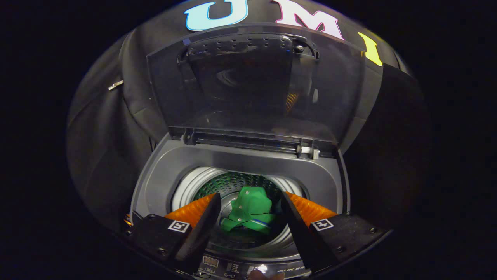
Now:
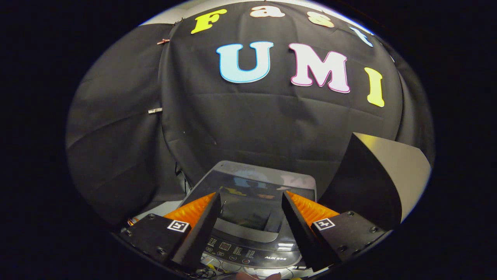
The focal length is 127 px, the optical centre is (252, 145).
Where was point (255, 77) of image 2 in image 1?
[230, 22]
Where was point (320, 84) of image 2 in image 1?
[312, 30]
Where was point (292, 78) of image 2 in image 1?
[278, 21]
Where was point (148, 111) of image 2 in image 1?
[108, 88]
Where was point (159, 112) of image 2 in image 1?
[119, 85]
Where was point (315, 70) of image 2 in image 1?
[304, 19]
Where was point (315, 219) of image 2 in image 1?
on the gripper
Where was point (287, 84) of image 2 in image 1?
[270, 27]
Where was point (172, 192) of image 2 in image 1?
hidden
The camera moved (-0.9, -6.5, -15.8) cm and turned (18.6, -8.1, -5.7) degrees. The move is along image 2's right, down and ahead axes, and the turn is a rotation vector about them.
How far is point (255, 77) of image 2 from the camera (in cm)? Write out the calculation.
Same point in image 1: (230, 22)
Lens distortion: too large to triangulate
Depth: about 58.2 cm
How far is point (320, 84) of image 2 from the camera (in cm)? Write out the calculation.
Same point in image 1: (312, 30)
Lens distortion: too large to triangulate
Depth: about 52.6 cm
